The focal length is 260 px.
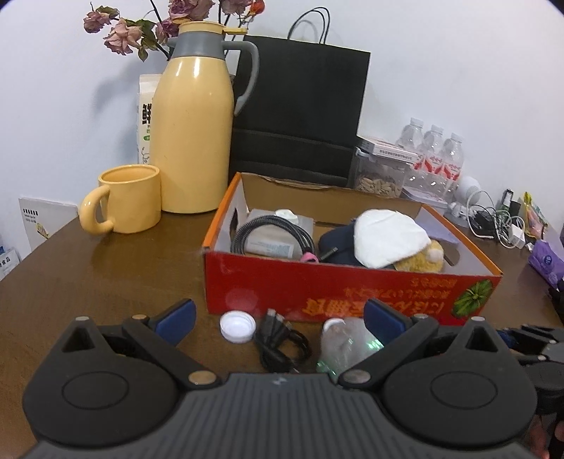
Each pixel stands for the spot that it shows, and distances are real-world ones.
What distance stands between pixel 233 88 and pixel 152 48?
0.621ft

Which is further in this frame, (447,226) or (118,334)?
(447,226)

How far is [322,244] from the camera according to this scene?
330 mm

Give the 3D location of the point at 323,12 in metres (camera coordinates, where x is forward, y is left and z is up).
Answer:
(0.436, -0.099, 0.513)

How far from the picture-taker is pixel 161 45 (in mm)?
377

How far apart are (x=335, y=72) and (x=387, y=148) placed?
175mm

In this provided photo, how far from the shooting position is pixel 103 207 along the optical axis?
0.30 metres

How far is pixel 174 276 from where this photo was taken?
0.27 m

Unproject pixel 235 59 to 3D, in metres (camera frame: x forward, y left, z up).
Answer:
(0.488, 0.098, 0.392)

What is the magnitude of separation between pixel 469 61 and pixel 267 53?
21.19 inches

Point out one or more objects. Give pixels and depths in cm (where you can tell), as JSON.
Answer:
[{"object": "yellow thermos jug", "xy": [194, 127], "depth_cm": 34.5}, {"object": "small black cord", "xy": [282, 344]}, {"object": "white bottle cap", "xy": [237, 327], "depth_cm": 20.8}, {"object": "crumpled clear plastic bottle", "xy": [347, 341]}, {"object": "coiled black cable", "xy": [271, 226]}, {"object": "yellow mug", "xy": [123, 205], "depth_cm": 30.4}]

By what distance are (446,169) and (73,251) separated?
75.5cm

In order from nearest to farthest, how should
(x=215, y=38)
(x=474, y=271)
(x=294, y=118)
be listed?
(x=474, y=271) < (x=215, y=38) < (x=294, y=118)

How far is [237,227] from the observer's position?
325 millimetres

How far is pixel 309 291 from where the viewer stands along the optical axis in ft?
0.70

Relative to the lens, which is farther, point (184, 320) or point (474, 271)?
point (474, 271)

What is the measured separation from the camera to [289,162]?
0.50 metres

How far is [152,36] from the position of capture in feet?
1.22
